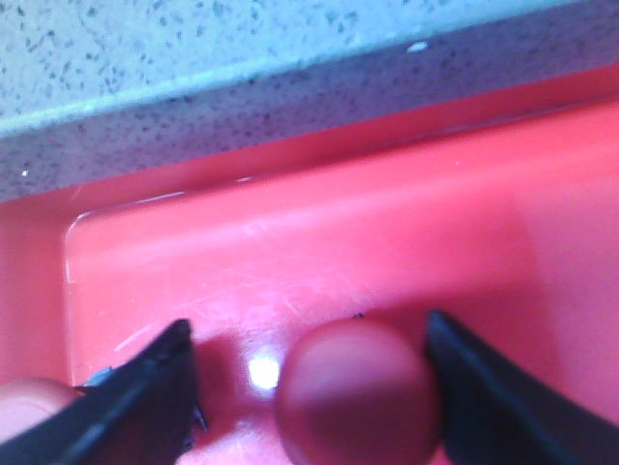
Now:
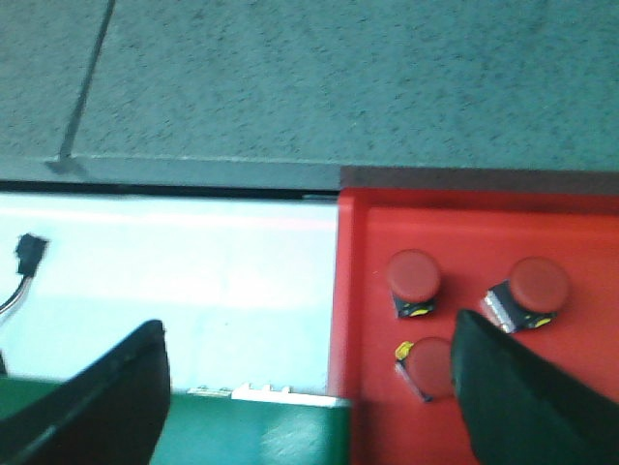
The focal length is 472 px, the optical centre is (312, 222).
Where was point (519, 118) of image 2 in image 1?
out of view
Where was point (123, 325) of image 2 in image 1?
out of view
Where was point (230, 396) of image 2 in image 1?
out of view
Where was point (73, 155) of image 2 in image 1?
out of view
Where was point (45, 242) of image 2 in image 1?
out of view
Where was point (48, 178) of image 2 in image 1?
out of view
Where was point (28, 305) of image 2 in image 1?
out of view
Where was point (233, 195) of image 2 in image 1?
out of view
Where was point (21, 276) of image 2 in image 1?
out of view
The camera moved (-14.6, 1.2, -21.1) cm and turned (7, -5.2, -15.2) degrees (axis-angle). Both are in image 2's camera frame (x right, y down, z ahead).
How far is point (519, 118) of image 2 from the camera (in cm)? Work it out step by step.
Same point in image 1: out of view, so can't triangulate
Depth ≈ 33.9 cm
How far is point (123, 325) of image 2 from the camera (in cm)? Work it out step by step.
Same point in image 1: out of view, so can't triangulate
Depth ≈ 42.0 cm
